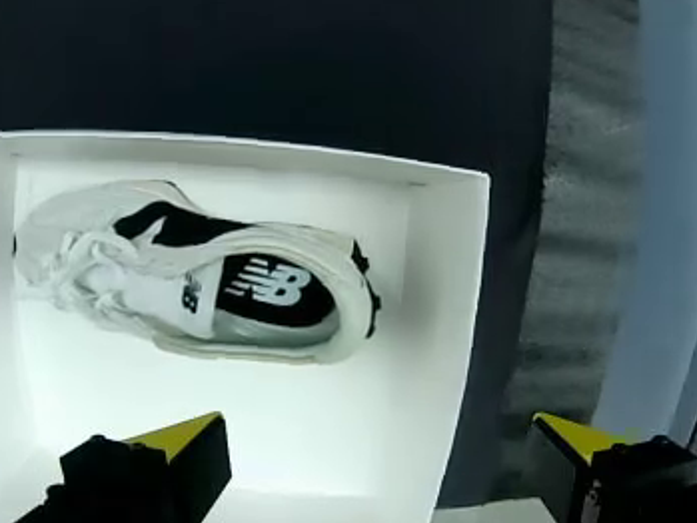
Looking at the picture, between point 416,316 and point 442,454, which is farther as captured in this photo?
point 416,316

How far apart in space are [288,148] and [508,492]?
0.42m

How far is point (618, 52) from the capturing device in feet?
1.09

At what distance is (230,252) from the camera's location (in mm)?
242

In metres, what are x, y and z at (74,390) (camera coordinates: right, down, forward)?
(-0.265, 0.122, 0.330)

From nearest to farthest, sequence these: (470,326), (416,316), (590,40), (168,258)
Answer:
(470,326)
(168,258)
(416,316)
(590,40)

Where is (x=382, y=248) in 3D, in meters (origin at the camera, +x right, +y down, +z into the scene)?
(0.027, -0.010, 0.337)

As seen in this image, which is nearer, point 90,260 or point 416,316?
point 90,260

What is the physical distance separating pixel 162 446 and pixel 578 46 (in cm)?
44.0

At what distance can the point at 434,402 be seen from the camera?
0.24 metres

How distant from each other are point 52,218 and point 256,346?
187mm

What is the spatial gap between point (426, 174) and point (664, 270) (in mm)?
433

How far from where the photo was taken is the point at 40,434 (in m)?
0.33

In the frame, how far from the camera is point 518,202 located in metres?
0.34

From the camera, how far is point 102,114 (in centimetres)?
30.4

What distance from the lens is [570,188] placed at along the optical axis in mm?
347

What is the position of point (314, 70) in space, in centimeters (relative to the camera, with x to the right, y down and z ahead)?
(-2.9, -15.3, 31.5)

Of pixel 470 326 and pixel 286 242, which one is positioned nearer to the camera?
pixel 470 326

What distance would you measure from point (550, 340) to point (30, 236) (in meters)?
0.46

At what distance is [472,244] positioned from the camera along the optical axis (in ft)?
0.68

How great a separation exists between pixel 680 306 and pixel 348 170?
1.675 ft

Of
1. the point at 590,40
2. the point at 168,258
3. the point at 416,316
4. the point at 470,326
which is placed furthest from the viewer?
the point at 590,40

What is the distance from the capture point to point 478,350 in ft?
1.18
